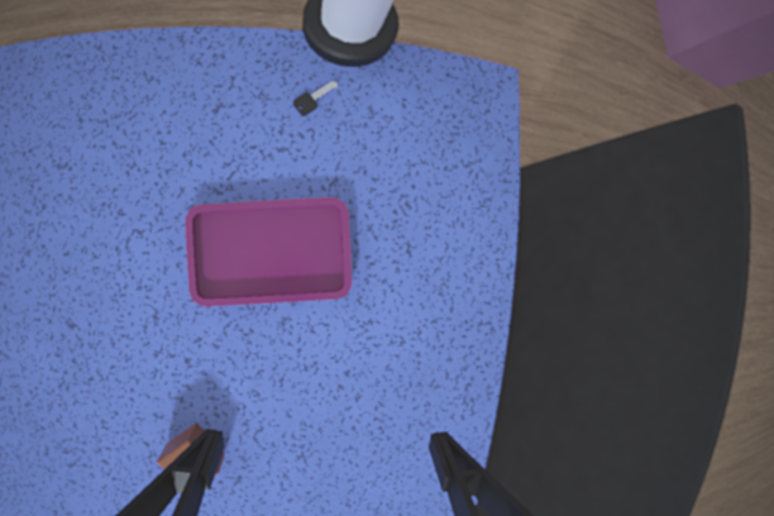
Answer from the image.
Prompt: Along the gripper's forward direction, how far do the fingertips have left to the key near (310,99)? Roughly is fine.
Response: 0.27 metres

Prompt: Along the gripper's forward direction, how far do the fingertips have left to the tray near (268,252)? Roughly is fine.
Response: 0.24 metres

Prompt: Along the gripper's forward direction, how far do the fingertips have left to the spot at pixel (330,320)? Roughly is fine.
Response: 0.24 metres

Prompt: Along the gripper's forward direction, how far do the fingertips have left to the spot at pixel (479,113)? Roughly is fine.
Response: 0.29 metres

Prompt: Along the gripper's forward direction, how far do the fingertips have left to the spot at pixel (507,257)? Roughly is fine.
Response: 0.27 metres

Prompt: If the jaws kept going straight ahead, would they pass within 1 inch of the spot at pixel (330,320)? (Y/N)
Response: N

